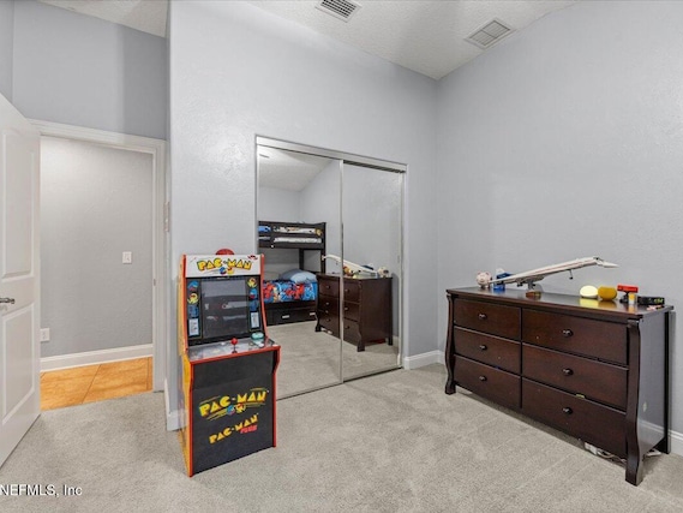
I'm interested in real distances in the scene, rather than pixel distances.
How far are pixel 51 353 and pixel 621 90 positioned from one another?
5.39 m

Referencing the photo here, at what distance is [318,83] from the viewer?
2876 millimetres

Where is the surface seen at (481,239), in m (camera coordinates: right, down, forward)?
(1.32, -0.16, 3.19)

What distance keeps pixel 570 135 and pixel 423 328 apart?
6.96 ft

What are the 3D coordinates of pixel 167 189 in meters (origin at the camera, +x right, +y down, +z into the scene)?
(-1.36, -0.52, 2.57)

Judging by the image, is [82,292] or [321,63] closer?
[321,63]

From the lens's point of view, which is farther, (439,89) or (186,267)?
(439,89)

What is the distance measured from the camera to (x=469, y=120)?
329cm

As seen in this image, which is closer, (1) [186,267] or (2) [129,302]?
(1) [186,267]

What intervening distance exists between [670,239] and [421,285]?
6.23ft

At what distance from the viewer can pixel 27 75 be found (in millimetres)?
2337

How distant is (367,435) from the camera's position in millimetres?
2157

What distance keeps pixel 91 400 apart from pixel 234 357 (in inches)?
68.8

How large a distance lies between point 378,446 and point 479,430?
0.72 m

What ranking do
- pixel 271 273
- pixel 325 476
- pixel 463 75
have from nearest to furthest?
pixel 325 476 → pixel 271 273 → pixel 463 75

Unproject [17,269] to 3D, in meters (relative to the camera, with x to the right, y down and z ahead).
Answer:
(-2.03, 0.08, 2.04)

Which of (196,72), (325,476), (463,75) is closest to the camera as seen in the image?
(325,476)

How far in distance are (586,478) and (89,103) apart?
13.3 feet

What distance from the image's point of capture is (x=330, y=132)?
295cm

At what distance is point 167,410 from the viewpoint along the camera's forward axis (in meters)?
2.38

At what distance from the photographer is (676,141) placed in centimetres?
206

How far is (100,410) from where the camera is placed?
250 centimetres

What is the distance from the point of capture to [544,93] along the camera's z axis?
271 centimetres
